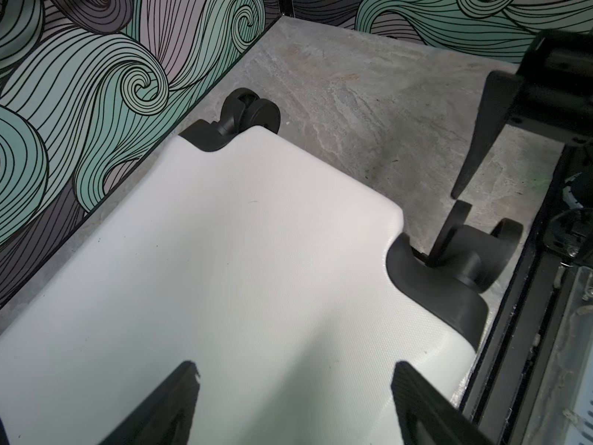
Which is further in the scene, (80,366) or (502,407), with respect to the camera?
(502,407)

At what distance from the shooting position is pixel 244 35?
674 millimetres

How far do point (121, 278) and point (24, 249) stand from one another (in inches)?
19.04

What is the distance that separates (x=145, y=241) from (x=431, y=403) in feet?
0.713

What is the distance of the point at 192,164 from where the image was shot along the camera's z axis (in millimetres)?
234

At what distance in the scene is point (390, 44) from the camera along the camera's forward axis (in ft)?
1.875

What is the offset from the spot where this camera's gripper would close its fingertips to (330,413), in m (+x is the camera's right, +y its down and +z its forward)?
(0.020, 0.049, 0.044)

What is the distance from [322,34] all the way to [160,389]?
0.752 meters

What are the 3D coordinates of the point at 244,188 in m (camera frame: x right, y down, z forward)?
(-0.044, -0.027, 0.210)

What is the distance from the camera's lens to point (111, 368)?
0.170m

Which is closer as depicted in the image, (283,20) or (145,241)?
(145,241)

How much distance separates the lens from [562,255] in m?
0.329

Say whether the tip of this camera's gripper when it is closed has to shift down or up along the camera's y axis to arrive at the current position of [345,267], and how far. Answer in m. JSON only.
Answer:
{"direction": "up", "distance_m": 0.023}

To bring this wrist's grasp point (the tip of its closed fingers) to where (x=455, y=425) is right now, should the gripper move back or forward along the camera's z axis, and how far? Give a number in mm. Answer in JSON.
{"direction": "back", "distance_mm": 33}

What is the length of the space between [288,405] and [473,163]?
0.667 ft

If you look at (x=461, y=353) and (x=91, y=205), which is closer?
(x=461, y=353)

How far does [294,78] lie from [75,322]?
578 millimetres

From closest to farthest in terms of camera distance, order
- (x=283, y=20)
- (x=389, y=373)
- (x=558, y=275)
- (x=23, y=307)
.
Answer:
(x=389, y=373), (x=558, y=275), (x=23, y=307), (x=283, y=20)

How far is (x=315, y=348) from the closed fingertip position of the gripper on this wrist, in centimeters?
6.2

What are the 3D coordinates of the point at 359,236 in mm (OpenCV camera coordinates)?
(44, 9, 175)

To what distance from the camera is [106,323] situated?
184mm

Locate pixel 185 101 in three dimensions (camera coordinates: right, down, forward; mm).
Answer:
(-276, -282, 621)

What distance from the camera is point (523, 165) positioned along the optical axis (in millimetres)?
399

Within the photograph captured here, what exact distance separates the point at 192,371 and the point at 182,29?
0.684 metres

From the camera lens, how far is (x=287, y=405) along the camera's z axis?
14.4 centimetres

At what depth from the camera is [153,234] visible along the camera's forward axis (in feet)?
0.684

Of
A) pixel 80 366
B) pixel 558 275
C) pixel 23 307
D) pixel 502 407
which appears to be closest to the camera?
pixel 80 366
